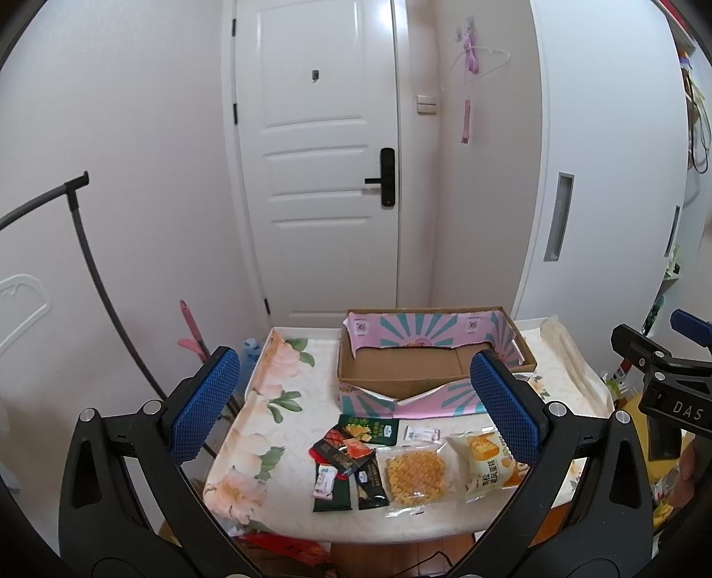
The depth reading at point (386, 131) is 113.9 cm.
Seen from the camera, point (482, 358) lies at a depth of 9.5 cm.
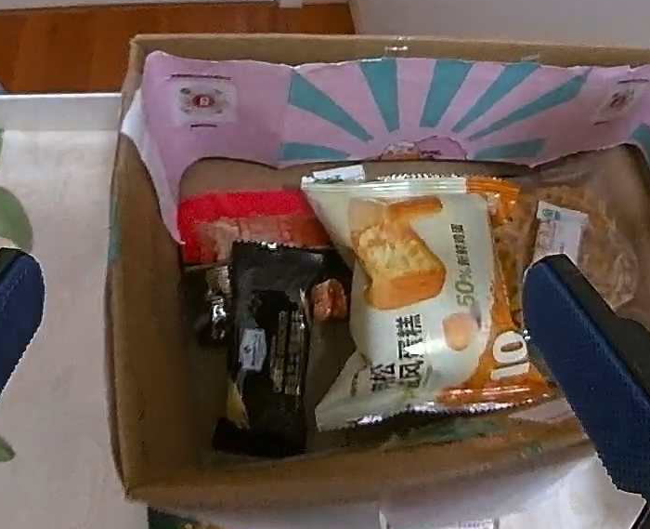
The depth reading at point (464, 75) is 25.5 cm.
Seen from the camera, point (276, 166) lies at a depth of 31.0 cm.
